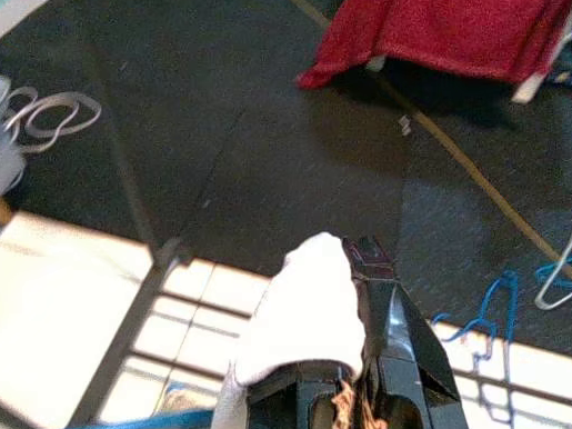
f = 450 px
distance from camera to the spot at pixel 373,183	44 inches.
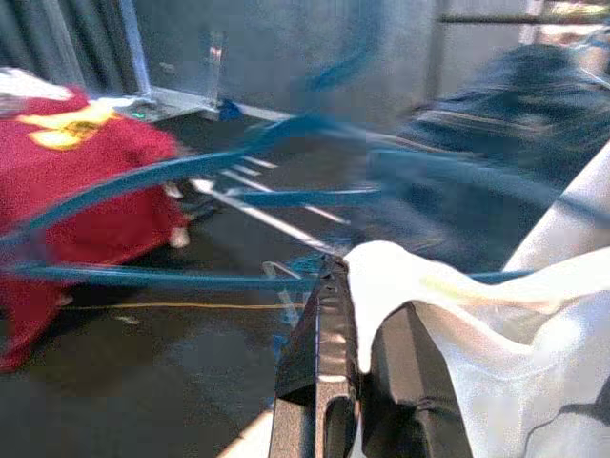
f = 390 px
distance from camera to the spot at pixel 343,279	3 inches.
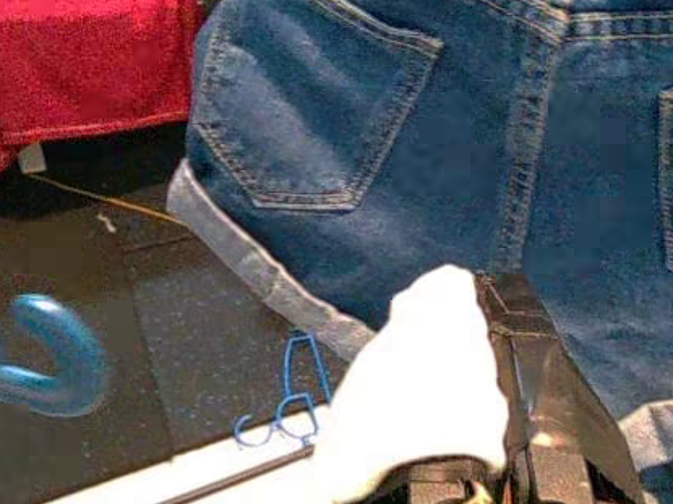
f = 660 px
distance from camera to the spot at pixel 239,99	13 inches.
